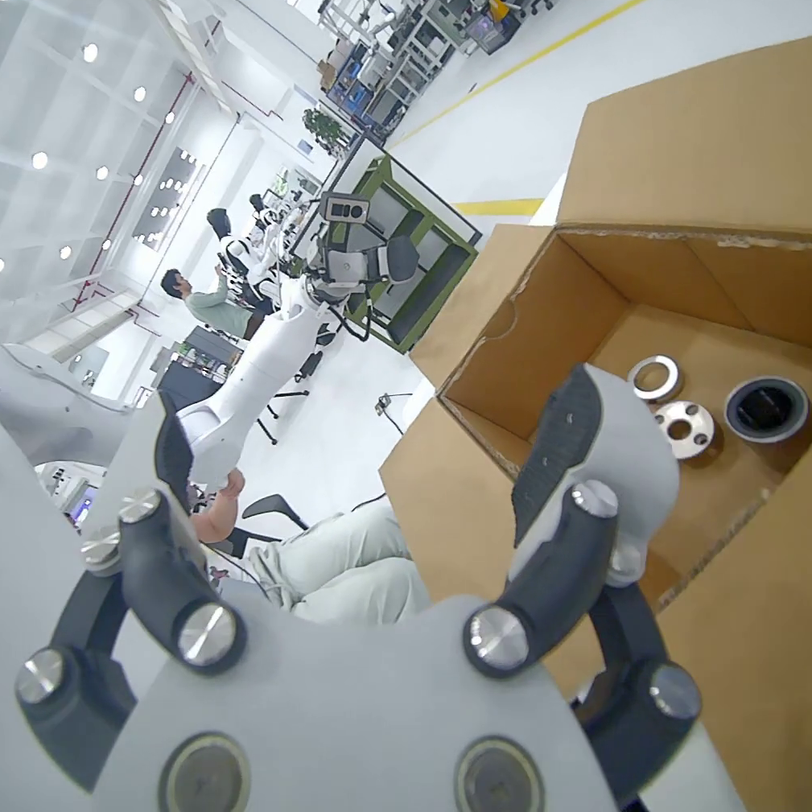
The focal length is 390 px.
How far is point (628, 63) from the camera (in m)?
1.777
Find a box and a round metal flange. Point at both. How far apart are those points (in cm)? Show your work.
Box: at (723, 232), depth ≈ 24.1 cm
Round metal flange: at (688, 423), depth ≈ 33.5 cm
Offset in the image plane ≈ 15.4 cm
Depth offset = 33.5 - 24.1 = 9.4 cm
Straight-line distance = √(offset in the image plane² + depth offset²) = √(15.4² + 9.4²) = 18.0 cm
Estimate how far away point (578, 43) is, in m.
2.355
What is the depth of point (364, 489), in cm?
193.8
